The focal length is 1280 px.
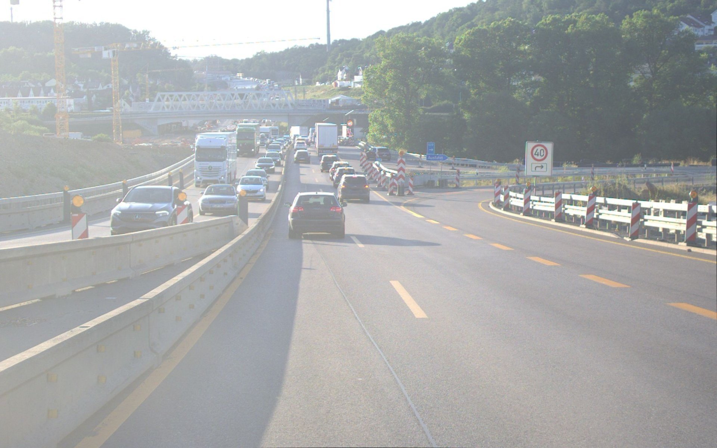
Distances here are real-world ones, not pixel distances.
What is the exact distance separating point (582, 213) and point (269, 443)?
44.7 metres

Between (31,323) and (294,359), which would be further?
(31,323)

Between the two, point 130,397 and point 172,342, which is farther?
point 172,342

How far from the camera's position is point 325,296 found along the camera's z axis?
19.4 meters

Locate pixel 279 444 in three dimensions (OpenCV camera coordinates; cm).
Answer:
(-48, 139, 797)

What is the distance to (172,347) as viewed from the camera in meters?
11.9

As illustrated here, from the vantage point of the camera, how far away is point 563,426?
8582mm

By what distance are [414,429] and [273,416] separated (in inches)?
41.9

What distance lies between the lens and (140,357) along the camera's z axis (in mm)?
10350

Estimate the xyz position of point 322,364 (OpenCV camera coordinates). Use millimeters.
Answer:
(-306, 1326, 11790)

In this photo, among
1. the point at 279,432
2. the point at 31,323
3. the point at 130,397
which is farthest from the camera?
the point at 31,323

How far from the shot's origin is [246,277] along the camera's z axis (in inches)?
899

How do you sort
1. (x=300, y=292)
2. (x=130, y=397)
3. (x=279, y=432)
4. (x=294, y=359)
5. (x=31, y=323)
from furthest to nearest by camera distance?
(x=300, y=292) > (x=31, y=323) > (x=294, y=359) > (x=130, y=397) > (x=279, y=432)

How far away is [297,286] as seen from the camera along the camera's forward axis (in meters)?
21.2

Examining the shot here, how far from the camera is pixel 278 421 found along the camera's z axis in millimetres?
8776

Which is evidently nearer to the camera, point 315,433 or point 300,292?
point 315,433

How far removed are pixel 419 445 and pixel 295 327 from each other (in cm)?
707

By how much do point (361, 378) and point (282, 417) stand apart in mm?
1981

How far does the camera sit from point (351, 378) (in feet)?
35.6

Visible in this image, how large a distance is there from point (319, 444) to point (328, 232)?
30.2 metres

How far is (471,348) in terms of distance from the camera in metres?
13.2

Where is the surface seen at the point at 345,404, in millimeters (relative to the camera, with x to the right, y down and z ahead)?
(-76, 1362, 9485)

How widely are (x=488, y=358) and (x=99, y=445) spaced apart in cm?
510
